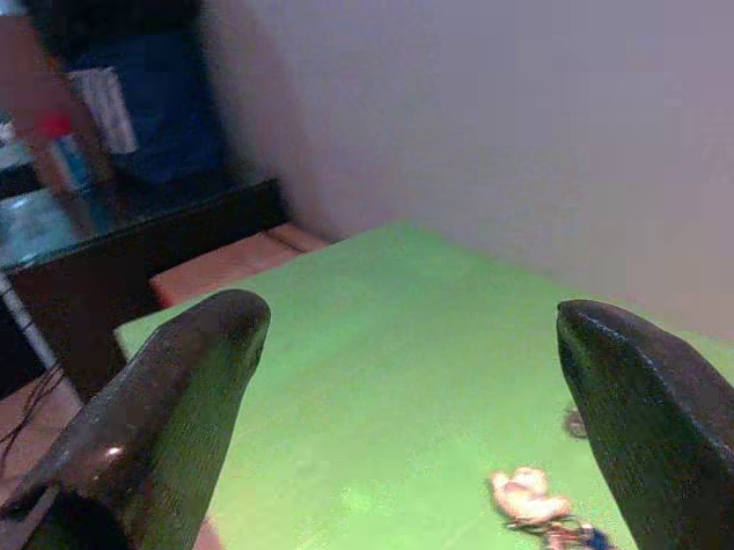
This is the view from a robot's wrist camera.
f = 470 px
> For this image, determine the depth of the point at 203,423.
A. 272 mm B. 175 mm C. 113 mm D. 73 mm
D. 73 mm
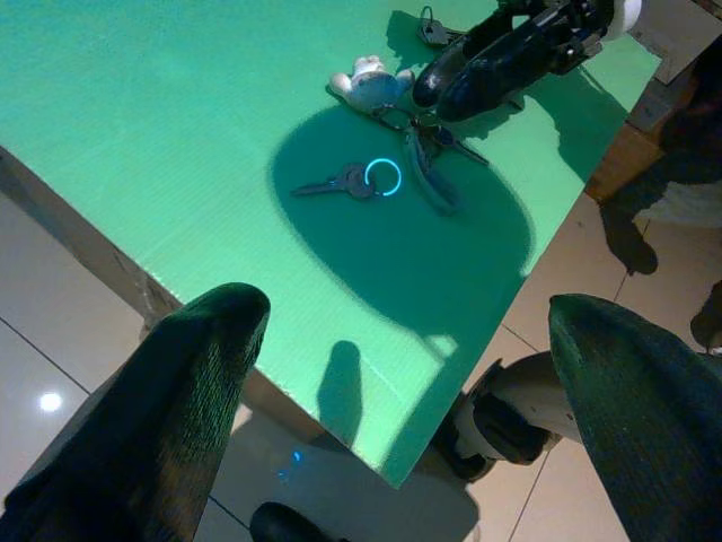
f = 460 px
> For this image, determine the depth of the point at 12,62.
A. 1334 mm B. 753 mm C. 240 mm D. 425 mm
C. 240 mm
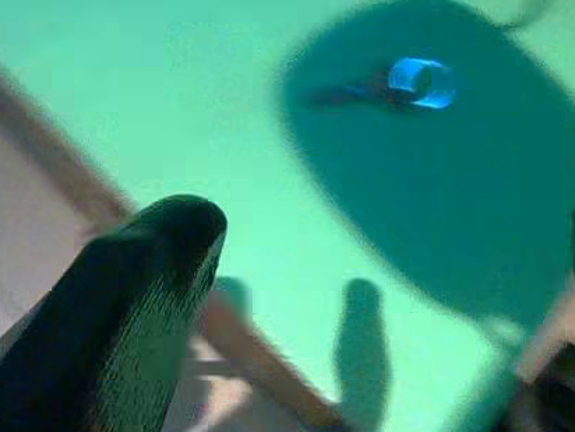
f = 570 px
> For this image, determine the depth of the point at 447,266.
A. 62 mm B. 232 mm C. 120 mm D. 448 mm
B. 232 mm
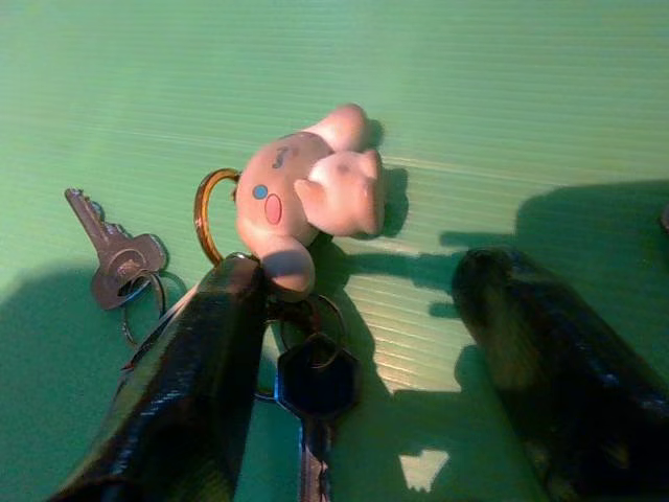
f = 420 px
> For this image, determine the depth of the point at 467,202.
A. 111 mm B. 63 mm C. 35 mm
A. 111 mm
